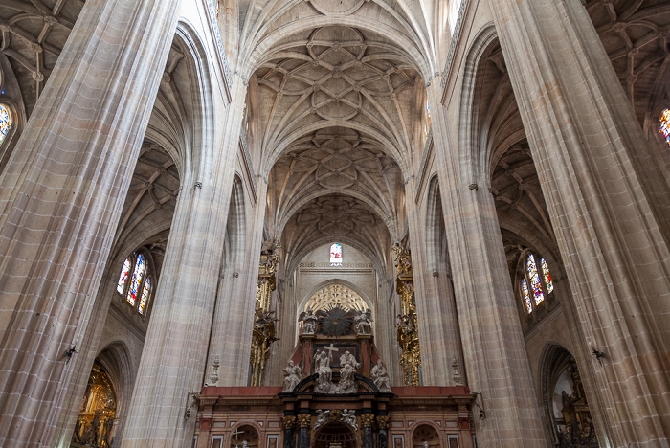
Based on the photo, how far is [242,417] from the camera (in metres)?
10.9

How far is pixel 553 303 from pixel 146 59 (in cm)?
2018

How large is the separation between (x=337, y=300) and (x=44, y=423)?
3404 centimetres

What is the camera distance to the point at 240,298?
17.0m

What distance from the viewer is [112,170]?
20.4 feet

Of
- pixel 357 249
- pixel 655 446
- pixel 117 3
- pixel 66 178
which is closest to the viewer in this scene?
pixel 655 446

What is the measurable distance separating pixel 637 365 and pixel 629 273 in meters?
1.09

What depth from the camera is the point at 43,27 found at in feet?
44.2

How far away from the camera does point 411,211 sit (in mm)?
20469

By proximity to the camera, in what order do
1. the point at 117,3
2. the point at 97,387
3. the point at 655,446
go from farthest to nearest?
the point at 97,387 → the point at 117,3 → the point at 655,446

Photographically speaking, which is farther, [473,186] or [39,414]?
[473,186]

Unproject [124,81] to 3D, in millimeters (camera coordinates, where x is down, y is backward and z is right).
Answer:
(-2120, -6652, -3134)

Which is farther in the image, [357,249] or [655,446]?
[357,249]

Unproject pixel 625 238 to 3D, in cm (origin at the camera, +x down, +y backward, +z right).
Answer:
(19, -566, 369)

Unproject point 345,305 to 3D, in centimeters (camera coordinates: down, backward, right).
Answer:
(712, -3881, 87)

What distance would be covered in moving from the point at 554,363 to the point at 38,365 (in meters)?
23.1

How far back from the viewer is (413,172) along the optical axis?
69.6 feet

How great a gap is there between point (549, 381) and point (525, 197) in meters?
9.44

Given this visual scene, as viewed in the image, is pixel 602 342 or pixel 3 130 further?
pixel 3 130

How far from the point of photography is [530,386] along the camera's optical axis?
9547mm

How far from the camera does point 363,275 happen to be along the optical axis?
3709 centimetres

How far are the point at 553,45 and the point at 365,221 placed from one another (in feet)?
83.7

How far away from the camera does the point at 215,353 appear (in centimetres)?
1552
